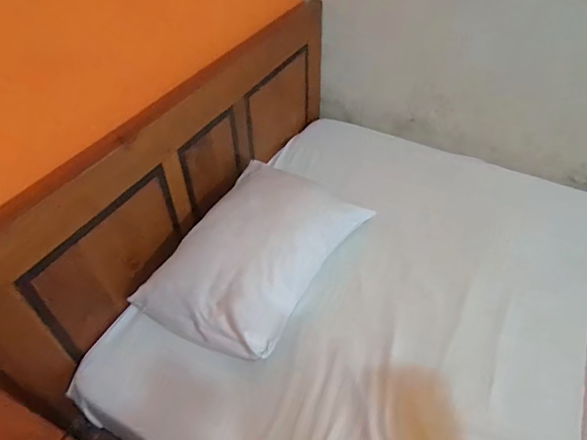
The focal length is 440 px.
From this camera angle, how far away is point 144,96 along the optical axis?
1.27 m

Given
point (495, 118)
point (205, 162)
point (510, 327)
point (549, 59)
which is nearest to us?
point (510, 327)

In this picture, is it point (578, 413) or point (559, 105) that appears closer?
point (578, 413)

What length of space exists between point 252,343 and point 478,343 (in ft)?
1.66

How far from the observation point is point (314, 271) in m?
1.04

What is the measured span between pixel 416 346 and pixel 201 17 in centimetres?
103.0

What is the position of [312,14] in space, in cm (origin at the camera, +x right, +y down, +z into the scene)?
(6.4, -67.6, 144.6)

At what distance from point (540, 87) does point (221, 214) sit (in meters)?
1.02

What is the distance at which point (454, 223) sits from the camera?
126.9 cm

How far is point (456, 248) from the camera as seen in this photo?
1.19m

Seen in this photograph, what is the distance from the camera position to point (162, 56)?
1.21m

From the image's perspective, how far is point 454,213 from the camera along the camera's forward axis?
130.2 centimetres

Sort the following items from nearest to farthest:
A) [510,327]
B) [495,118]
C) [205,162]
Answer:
1. [510,327]
2. [205,162]
3. [495,118]

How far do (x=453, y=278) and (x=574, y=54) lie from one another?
0.75 metres

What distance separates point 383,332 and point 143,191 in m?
0.63

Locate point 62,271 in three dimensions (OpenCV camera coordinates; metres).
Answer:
(-0.454, 0.101, 0.881)

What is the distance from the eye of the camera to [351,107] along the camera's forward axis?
161.2 centimetres

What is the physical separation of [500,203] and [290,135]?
2.367 feet

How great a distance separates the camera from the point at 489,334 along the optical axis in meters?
0.99

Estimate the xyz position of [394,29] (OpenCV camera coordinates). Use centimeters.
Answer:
(33.0, -62.4, 143.6)

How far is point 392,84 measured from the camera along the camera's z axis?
151.8 centimetres

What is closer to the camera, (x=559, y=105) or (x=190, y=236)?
(x=190, y=236)
